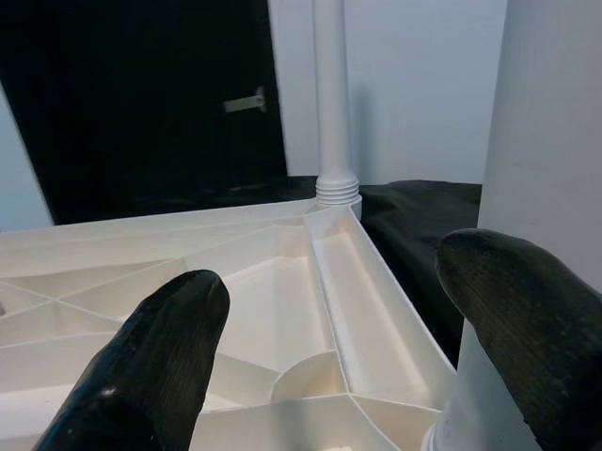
**Question:** Of point (174,370) and point (400,381), which has the smaller depth?
**Answer:** point (174,370)

**Question:** What is the true 3D distance from point (126,342) to point (486,308)? A rough figure will do.
**Answer:** 3 inches

**Question:** Less than 2.2 inches from the camera: is that where point (486,308) is?
**Answer:** no

**Question:** From this vantage point, how far off is point (173,303)? A rough figure will do.
**Answer:** 3 inches

**Question:** Next, the distance between point (116,366) and point (400,381). A rough figure will do.
**Answer:** 8 inches

